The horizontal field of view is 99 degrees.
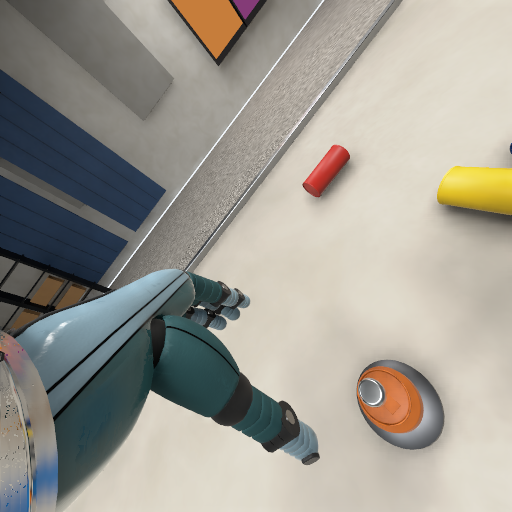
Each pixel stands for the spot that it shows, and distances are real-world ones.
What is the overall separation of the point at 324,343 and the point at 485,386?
20.6cm

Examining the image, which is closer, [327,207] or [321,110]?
[327,207]

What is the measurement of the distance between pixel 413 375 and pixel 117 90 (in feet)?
21.666

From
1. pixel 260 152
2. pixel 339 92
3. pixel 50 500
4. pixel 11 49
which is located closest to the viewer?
pixel 50 500

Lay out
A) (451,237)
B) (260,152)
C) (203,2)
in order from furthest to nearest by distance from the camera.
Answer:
(203,2), (260,152), (451,237)

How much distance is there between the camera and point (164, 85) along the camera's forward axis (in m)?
4.986

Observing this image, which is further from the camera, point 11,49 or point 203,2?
point 203,2

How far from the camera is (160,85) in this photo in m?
4.956

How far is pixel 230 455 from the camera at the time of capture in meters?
0.419

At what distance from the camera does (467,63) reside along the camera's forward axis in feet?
1.631

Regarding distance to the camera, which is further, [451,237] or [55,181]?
[55,181]

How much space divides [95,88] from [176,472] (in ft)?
21.572

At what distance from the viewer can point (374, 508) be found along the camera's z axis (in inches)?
10.37

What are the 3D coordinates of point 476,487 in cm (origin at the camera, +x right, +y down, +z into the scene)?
(22.8, 23.9, 22.4)

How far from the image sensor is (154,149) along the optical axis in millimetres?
5434

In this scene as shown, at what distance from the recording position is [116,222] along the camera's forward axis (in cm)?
570.5

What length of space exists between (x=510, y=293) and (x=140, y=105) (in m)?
6.534

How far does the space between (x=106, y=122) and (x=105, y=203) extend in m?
1.798

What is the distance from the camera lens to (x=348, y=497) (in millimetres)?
283

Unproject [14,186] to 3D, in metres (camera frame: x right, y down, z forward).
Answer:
(-5.049, -1.453, 4.529)

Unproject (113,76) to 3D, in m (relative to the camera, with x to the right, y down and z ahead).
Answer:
(-3.011, -3.793, 4.577)

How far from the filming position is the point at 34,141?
14.428 ft

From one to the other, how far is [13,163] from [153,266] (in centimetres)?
358.8
